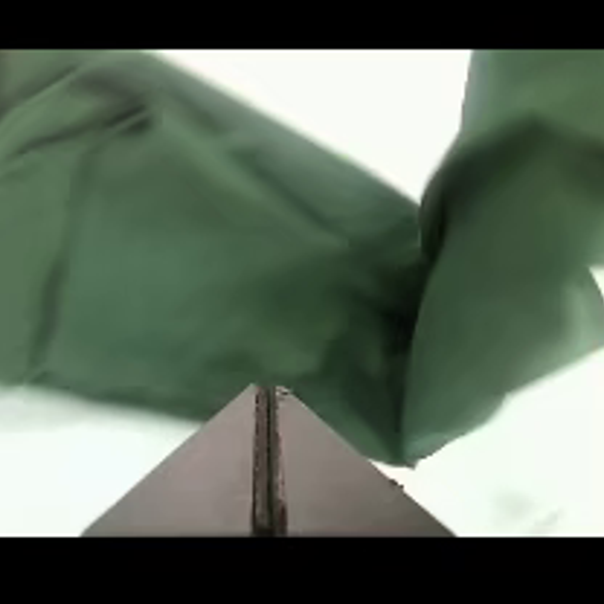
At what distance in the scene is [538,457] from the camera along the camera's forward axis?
0.585 m

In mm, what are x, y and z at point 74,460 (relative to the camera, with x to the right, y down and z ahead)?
(-112, 78, 338)

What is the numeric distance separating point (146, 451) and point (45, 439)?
0.176 ft

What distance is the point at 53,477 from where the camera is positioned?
33.1cm

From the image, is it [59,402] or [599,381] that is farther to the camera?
[599,381]

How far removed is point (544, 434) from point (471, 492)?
0.104 meters

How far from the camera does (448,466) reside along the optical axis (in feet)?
1.683

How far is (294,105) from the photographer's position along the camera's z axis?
43.0 centimetres

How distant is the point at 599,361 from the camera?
0.648 m

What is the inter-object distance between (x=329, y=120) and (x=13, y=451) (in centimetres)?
27.3

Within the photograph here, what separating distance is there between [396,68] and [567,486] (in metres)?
0.381

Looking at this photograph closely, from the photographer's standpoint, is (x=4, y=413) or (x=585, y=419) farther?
(x=585, y=419)

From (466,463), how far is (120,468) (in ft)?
0.913

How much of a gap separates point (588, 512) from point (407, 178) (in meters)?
0.354

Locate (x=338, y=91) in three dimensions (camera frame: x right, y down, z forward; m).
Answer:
(0.023, -0.137, 0.454)

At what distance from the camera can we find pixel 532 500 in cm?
57.7

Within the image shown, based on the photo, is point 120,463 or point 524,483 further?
point 524,483

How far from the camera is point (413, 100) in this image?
0.499 m

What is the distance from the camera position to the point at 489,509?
0.541 meters

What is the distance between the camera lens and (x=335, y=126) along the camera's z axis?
1.480 feet

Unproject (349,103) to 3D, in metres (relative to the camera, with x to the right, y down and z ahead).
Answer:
(0.031, -0.131, 0.460)
